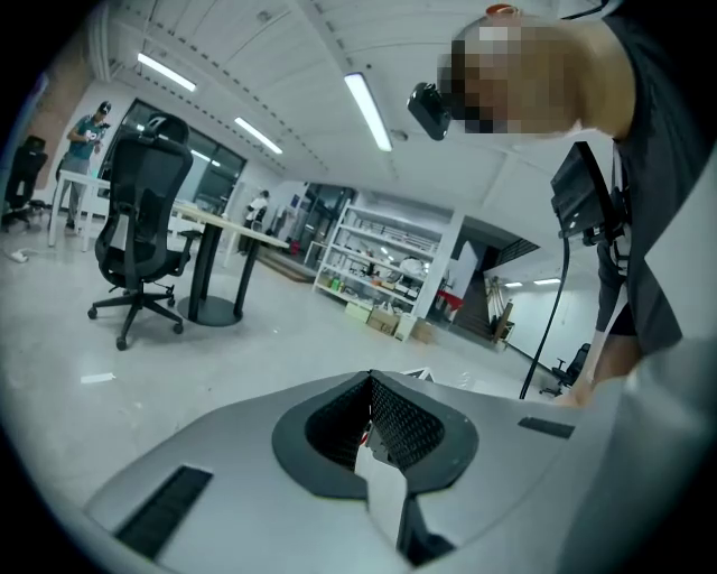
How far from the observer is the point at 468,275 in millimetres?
4572

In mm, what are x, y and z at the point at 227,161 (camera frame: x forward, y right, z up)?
(3285, -3767, 3473)

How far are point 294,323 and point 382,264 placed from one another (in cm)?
179.1

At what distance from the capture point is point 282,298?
2.205 meters

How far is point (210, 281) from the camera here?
1634 millimetres

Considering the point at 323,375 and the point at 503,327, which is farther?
the point at 503,327

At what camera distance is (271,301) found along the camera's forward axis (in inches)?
78.03

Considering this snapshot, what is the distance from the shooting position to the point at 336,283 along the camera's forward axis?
10.947ft

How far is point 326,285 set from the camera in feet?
10.946

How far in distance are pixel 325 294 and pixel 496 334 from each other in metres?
4.930

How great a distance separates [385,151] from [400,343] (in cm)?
324.3

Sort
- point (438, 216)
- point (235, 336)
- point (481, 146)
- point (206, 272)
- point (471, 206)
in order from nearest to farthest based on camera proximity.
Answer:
point (235, 336) → point (206, 272) → point (481, 146) → point (471, 206) → point (438, 216)

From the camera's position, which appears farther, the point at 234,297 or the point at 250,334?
the point at 234,297

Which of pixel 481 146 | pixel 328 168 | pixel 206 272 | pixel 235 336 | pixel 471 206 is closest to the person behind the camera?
pixel 235 336

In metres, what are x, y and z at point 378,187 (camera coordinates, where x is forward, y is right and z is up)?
(3.629, 0.345, 2.328)

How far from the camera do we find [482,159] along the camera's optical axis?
1788mm

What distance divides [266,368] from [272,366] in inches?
2.10

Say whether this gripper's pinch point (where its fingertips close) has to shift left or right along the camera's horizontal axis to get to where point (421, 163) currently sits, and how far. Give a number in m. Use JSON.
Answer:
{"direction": "right", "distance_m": 1.022}

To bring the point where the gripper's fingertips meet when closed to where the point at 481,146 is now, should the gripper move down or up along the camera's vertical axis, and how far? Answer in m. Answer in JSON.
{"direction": "up", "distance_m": 1.926}

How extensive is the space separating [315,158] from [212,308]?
4.114 meters

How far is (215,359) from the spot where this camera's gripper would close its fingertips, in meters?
1.147

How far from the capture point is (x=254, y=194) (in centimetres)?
390.6

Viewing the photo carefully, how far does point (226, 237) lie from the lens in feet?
12.135

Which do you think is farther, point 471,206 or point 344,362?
point 471,206

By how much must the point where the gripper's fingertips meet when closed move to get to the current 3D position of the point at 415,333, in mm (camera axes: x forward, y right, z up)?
(2781, 916, -789)

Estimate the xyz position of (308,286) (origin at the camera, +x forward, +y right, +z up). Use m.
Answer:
(3.602, -1.203, 0.003)

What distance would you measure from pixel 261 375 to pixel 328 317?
1426mm
